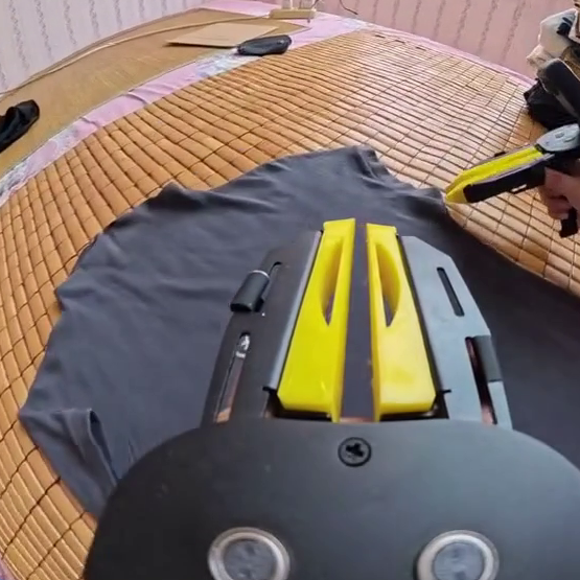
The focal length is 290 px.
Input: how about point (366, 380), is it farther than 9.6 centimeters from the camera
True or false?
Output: True
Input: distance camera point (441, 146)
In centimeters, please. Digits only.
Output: 37.3
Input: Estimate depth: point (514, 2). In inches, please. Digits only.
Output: 22.4
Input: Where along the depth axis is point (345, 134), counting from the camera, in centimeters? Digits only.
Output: 39.9
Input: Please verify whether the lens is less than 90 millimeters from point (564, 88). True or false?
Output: False
